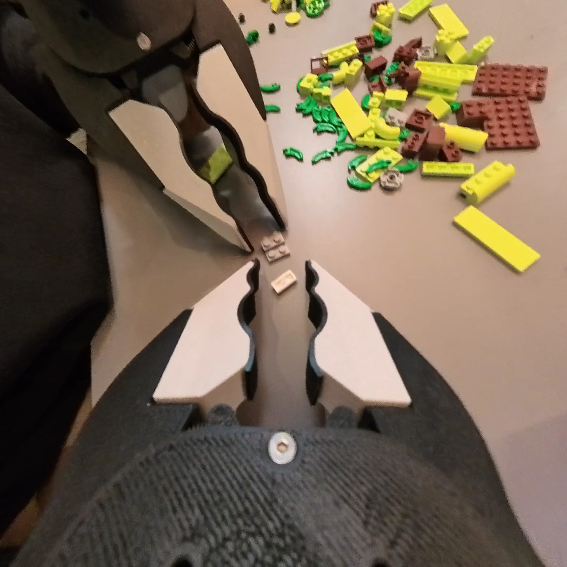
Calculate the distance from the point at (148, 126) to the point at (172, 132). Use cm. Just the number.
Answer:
1.1
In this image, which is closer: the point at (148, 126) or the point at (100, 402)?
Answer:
point at (100, 402)
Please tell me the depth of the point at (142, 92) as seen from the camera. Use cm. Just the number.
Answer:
13.0
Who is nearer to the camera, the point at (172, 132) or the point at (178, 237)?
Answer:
point at (172, 132)
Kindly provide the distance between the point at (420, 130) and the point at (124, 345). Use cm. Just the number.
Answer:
27.1
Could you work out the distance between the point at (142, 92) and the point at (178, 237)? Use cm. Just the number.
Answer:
8.9
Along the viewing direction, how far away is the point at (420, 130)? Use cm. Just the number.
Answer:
18.6
